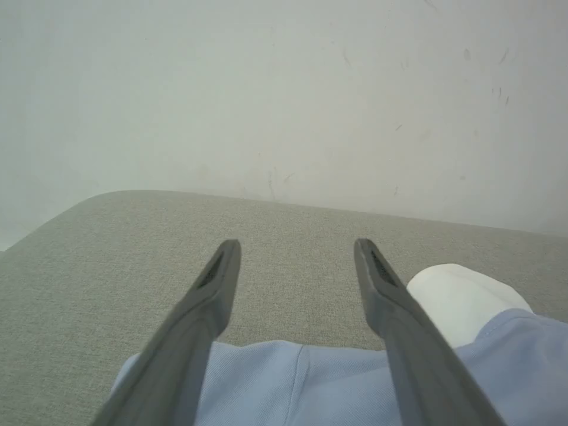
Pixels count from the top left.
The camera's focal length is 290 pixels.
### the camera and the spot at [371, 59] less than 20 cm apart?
No.

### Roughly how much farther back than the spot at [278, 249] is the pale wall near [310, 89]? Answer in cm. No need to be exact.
17

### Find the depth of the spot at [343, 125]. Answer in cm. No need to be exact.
55

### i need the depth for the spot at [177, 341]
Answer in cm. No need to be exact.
7

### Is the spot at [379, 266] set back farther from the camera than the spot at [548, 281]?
No.

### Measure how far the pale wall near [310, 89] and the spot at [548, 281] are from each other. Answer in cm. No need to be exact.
46

